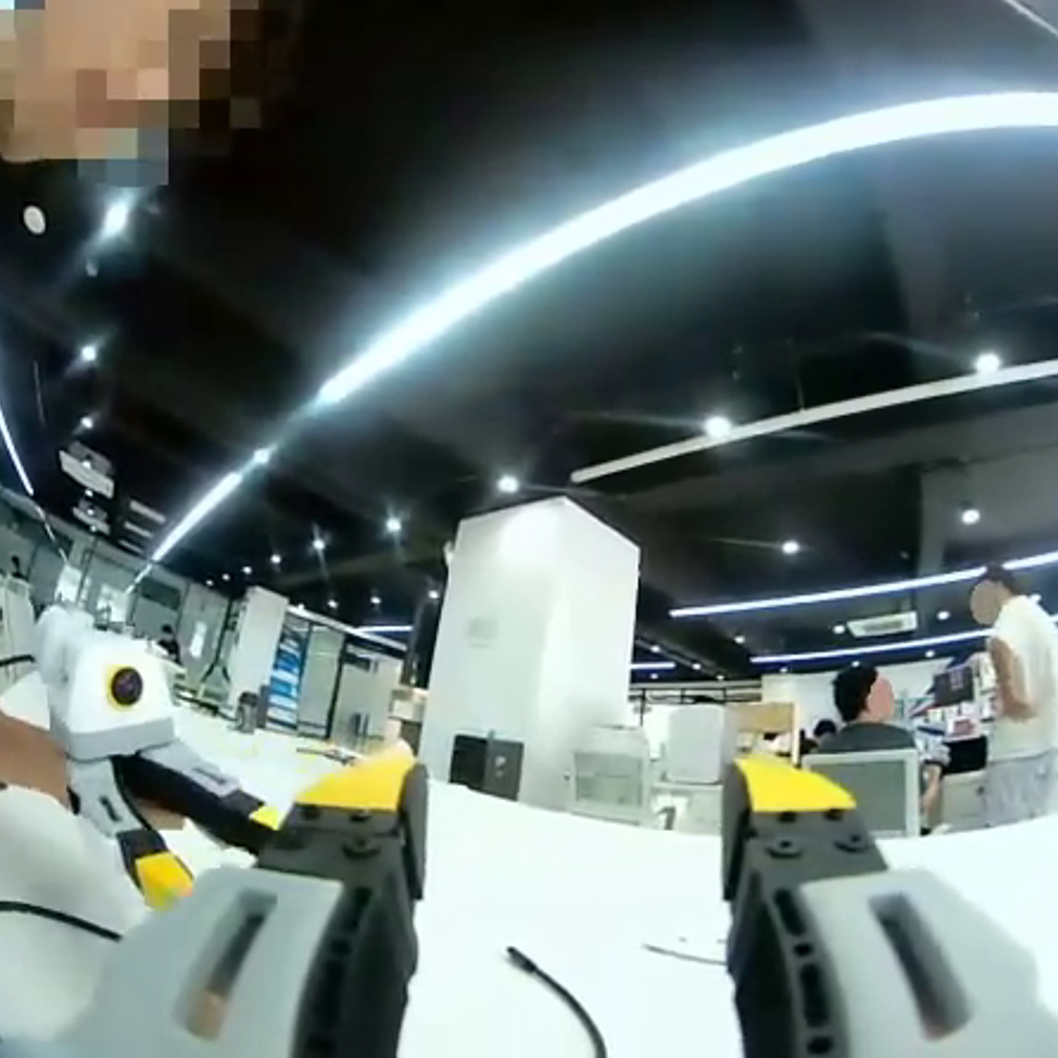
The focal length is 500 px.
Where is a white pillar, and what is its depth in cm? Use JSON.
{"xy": [539, 613], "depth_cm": 303.2}
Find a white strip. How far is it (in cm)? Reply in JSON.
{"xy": [876, 399], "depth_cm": 222.7}
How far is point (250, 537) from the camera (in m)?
4.978
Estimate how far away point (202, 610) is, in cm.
510.2
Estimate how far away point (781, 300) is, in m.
2.126
